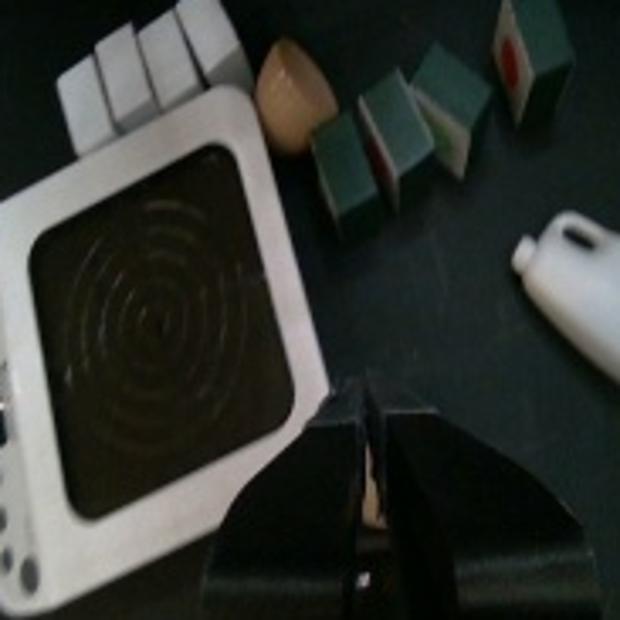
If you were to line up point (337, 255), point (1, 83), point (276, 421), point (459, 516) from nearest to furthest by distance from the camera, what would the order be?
point (459, 516)
point (276, 421)
point (337, 255)
point (1, 83)

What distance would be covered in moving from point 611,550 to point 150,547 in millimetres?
209

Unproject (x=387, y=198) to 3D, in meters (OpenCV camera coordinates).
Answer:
(0.039, -0.042, 0.266)

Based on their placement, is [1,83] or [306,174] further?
[1,83]

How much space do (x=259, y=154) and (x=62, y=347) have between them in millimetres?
117

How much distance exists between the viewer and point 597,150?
0.861 ft

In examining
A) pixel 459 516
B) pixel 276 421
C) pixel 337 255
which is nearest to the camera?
pixel 459 516

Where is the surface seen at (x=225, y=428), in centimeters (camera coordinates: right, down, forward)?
(-3.8, 4.0, 23.8)

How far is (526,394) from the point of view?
250 mm

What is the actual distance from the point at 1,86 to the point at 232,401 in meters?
0.224

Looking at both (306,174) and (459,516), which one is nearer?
(459,516)

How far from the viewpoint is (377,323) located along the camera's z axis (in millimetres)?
267

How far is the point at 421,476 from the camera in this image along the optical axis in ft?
0.295

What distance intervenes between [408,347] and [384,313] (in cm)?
1.8

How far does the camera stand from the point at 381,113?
247 mm

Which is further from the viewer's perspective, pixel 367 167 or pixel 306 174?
pixel 306 174

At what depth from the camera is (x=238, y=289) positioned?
0.815 ft

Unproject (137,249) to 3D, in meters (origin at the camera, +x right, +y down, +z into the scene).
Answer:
(-0.083, -0.022, 0.262)

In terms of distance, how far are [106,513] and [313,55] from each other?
0.208m

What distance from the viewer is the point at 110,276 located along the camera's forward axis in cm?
26.2

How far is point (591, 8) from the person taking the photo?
0.279 metres

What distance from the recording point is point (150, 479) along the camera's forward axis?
24.1cm
